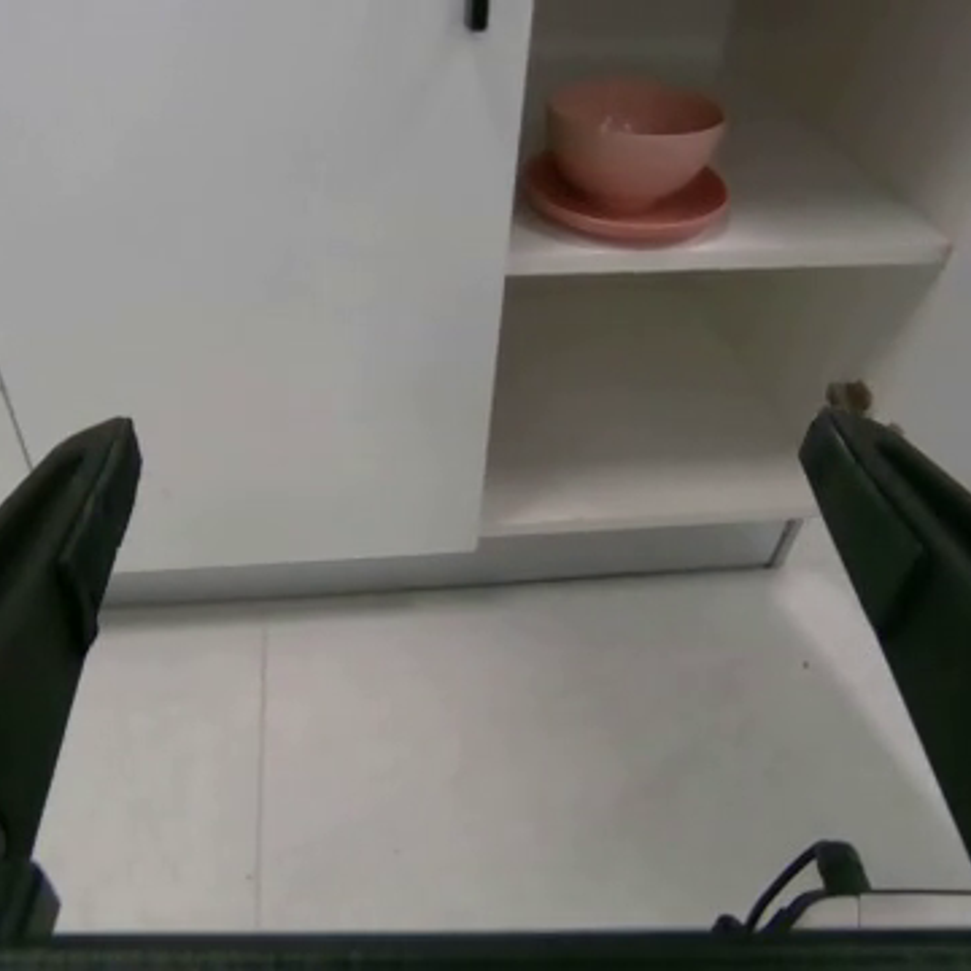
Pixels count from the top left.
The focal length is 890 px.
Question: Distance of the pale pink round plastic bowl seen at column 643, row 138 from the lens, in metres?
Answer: Around 0.660 metres.

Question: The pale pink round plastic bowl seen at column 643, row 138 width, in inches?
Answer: Around 5.0 inches, I'd say.

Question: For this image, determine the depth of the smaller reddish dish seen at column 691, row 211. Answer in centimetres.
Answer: The depth is 70.0 centimetres.

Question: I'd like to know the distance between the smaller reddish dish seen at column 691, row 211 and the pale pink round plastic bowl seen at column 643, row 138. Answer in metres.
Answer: About 0.075 metres, straight-line.

